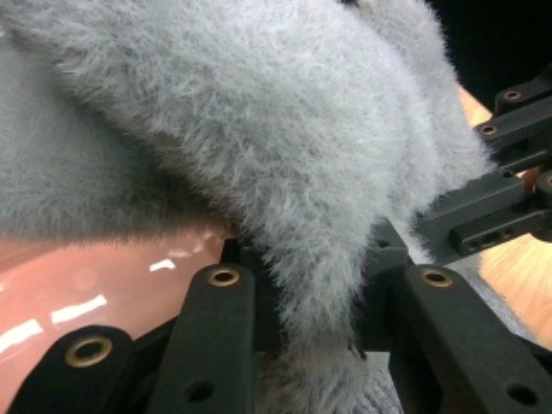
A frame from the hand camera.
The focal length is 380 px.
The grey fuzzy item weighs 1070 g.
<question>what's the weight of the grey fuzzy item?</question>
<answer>1070 g</answer>
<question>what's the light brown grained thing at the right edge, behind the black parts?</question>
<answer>wooden surface</answer>
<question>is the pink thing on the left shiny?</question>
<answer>Yes, it shows bright light reflections.</answer>
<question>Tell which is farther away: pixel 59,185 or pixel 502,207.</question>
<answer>pixel 502,207</answer>
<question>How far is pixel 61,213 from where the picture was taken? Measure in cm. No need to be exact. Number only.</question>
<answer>8</answer>
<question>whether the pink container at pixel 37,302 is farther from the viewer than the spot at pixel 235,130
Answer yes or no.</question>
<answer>Yes.</answer>
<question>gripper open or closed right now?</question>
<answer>open</answer>
